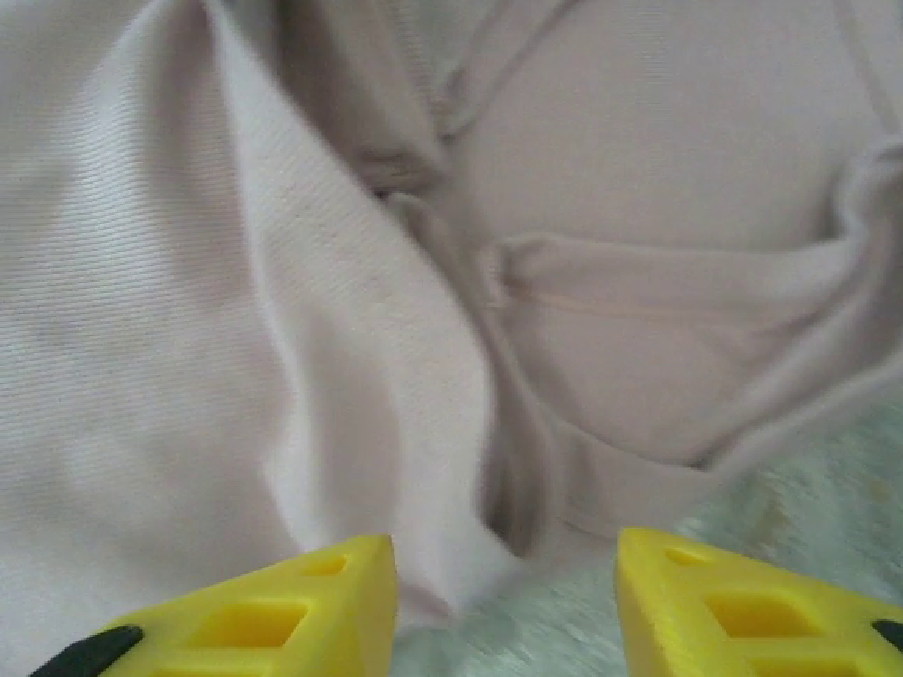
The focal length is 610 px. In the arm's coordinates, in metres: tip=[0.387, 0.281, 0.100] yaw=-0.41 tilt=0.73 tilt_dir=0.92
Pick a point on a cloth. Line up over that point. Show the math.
Cloth: pixel (268, 361)
Going straight down, the gripper lands at: (452, 534)
Offset right in the image ≈ -0.051 m
Offset up in the image ≈ 0.047 m
Image right, in the arm's axes = (cos(yaw), sin(yaw)) = (cos(-0.41), sin(-0.41)) = (0.917, -0.399)
Image up, in the arm's axes = (-sin(yaw), cos(yaw)) = (0.399, 0.917)
Move = offset right × image right + offset up × image up = -0.051 × (0.917, -0.399) + 0.047 × (0.399, 0.917) = (-0.028, 0.063) m
Goal = tip + move = (0.387, 0.281) + (-0.028, 0.063) = (0.359, 0.344) m
Distance to move = √((-0.028)² + 0.063²) = 0.069 m
Lined up to begin with (within 0.02 m)? 0.069 ≥ 0.02, so no
